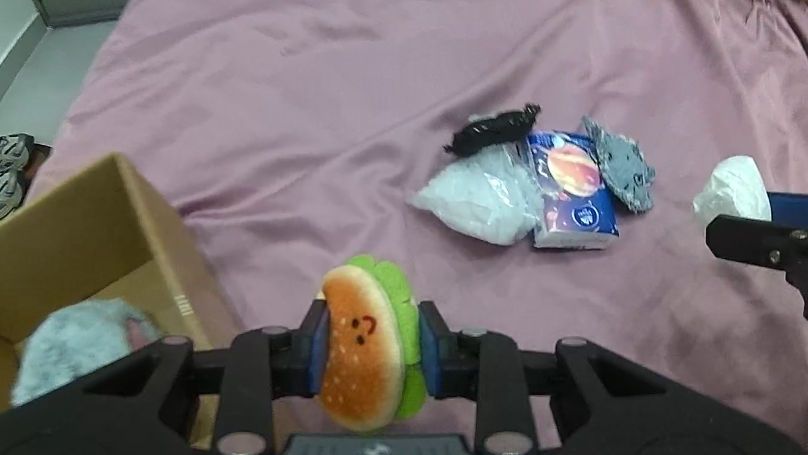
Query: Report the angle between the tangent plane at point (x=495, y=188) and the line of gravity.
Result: about 84°
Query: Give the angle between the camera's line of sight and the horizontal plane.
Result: about 66°
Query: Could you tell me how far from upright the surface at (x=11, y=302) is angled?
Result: about 4°
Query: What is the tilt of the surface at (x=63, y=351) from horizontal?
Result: about 19°
